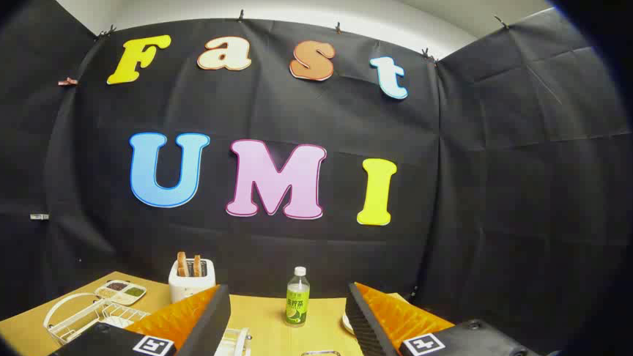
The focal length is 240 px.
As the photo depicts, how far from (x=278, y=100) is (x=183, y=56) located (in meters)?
0.495

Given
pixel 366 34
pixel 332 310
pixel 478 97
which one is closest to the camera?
pixel 332 310

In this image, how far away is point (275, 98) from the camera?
0.870 meters

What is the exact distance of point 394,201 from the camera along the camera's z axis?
97.3 centimetres

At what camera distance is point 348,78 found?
974 millimetres

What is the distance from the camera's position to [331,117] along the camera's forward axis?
3.040ft

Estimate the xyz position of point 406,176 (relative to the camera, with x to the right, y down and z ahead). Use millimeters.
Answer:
(399, -13, 1004)

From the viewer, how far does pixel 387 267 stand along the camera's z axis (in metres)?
0.941

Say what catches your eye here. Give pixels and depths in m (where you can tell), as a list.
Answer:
- divided tray [124, 292]: 0.482 m
- white toaster [191, 284]: 0.464 m
- plate [346, 323]
- green-labelled bottle [297, 297]: 0.536 m
- white wire rack [78, 316]

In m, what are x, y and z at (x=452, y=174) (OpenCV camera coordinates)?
(0.659, -0.027, 1.029)

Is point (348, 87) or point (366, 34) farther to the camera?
point (366, 34)

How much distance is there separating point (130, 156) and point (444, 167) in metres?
1.363

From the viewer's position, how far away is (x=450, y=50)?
4.118ft

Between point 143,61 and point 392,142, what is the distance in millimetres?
1189

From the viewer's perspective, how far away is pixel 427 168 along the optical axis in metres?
1.046

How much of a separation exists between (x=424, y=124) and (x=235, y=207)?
95.9 cm

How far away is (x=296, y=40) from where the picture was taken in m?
0.931
